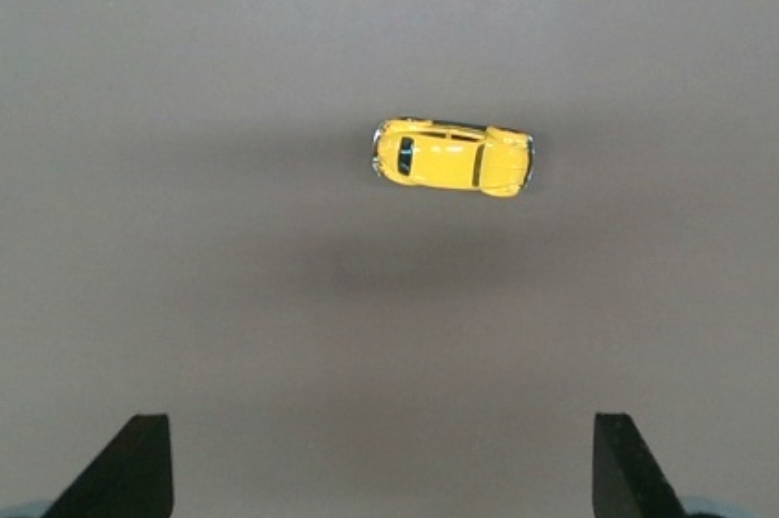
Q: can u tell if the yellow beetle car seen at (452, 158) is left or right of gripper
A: right
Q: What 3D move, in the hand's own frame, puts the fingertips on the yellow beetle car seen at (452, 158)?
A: right by 0.025 m, up by 0.034 m and forward by 0.326 m
